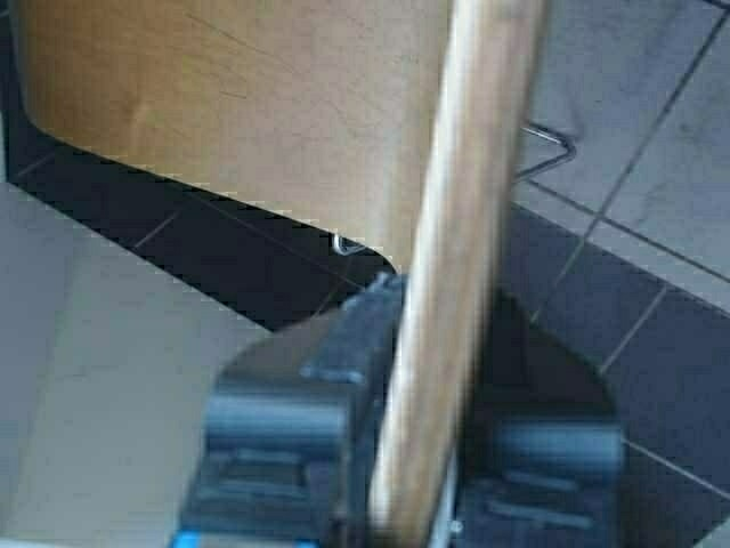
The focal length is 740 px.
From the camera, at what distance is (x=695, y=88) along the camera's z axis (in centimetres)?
79.4

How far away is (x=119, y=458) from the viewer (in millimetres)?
789

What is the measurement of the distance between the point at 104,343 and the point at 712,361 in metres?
0.777

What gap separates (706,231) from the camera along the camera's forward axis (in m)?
0.882

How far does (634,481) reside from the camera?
45.92 inches

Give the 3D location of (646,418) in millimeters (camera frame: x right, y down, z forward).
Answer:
(373, 240, 1088)

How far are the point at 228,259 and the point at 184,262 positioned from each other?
0.209 feet

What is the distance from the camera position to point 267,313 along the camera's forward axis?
3.353 ft

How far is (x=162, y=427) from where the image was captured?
2.729ft

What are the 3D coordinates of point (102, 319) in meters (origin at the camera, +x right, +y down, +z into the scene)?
(-0.350, 0.076, 0.893)

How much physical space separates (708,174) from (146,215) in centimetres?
73.6

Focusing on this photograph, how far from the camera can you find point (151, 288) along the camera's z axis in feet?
3.175

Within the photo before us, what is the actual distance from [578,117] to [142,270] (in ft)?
1.937

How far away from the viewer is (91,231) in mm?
992

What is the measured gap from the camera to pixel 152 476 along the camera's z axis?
31.12 inches

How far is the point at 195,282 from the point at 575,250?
50.9 centimetres

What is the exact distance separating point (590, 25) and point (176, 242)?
614mm

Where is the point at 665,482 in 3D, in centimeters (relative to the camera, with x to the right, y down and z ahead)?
(42.5, 35.4, 115.1)
